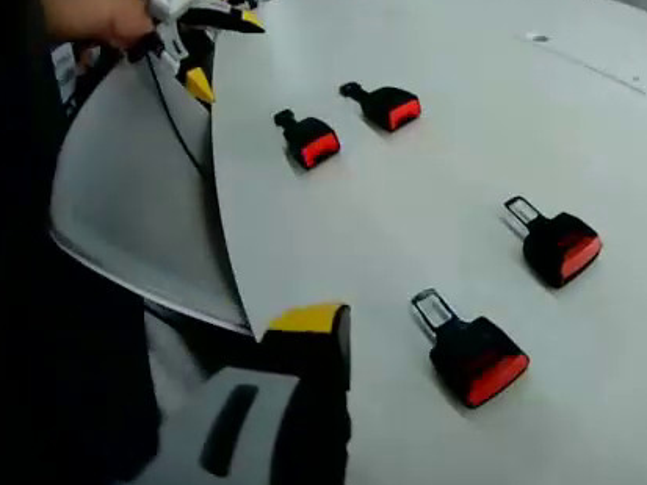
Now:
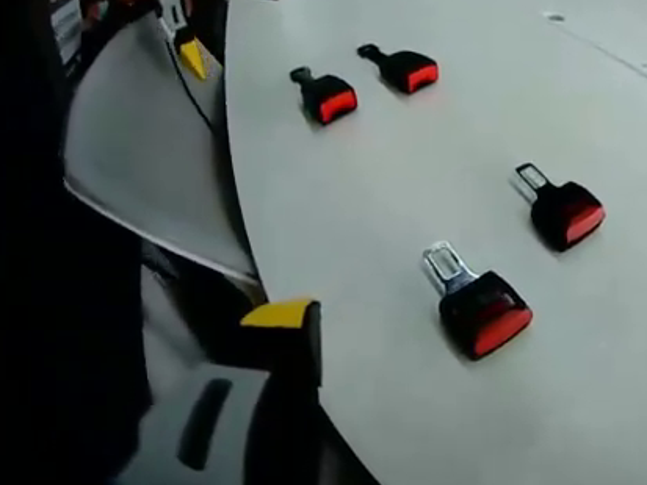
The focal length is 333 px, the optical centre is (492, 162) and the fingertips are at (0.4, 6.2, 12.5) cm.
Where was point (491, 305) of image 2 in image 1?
[484, 353]
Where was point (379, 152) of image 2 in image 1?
[363, 194]
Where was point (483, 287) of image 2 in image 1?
[474, 334]
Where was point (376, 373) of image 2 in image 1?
[372, 421]
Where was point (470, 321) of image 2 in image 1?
[463, 370]
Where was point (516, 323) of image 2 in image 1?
[511, 370]
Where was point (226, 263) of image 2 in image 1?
[215, 314]
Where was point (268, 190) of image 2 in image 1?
[255, 236]
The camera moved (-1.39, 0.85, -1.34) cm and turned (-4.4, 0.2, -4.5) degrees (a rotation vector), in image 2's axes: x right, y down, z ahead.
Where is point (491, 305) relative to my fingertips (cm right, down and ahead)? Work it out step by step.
In image 1: (484, 353)
Lens distortion: too large to triangulate
Depth by eye ≈ 19.8 cm
Right of the camera ≈ -0.1 cm
Down from the camera ≈ 9.1 cm
Offset = (right, down, depth) - fingertips = (-0.1, 9.1, 19.8) - (0.4, 6.2, 12.5) = (-0.5, 2.9, 7.3) cm
Would closing now pinch that exact spot? no
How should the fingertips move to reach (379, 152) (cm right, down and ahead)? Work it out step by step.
In image 1: (363, 194)
Lens distortion: too large to triangulate
Depth by eye ≈ 31.6 cm
Right of the camera ≈ -11.1 cm
Down from the camera ≈ -1.0 cm
Offset = (right, down, depth) - fingertips = (-11.1, -1.0, 31.6) - (0.4, 6.2, 12.5) = (-11.5, -7.2, 19.1) cm
Would closing now pinch that exact spot? no
